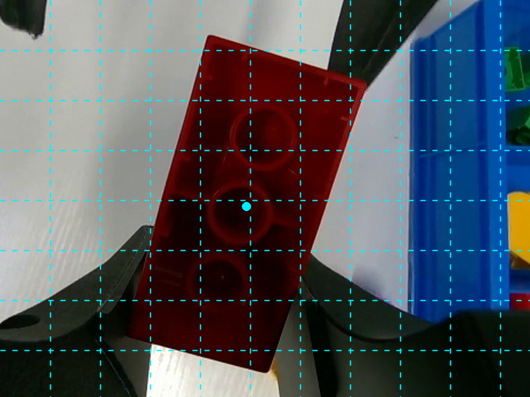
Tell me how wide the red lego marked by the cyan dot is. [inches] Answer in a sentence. To grasp the red lego marked by the cyan dot, the gripper must open about 1.2 in.
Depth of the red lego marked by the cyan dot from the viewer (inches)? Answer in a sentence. The distance between the lens and the red lego marked by the cyan dot is 3.6 in.
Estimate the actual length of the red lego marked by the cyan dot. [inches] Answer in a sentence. In the real world, the longest dimension of the red lego marked by the cyan dot is about 2.5 in.
